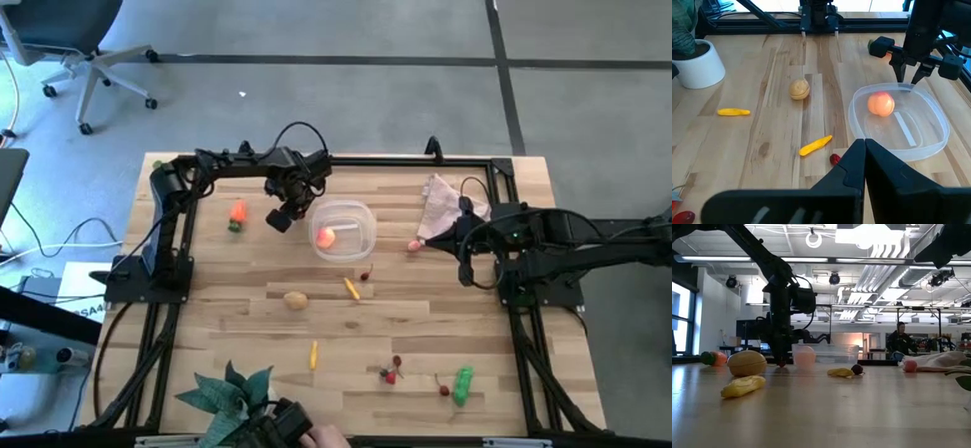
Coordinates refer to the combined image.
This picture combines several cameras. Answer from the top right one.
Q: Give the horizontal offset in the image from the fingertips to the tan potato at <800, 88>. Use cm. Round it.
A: Left 11 centimeters.
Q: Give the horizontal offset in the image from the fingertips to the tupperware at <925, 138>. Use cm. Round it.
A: Right 14 centimeters.
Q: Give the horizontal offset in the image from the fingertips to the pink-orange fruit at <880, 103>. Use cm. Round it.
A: Right 6 centimeters.
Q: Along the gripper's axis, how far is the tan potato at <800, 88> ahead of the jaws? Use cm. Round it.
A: 33 centimeters.
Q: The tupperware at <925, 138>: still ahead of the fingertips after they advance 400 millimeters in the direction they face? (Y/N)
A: N.
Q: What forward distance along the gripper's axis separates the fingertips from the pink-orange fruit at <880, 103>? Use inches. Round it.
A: 12 inches.
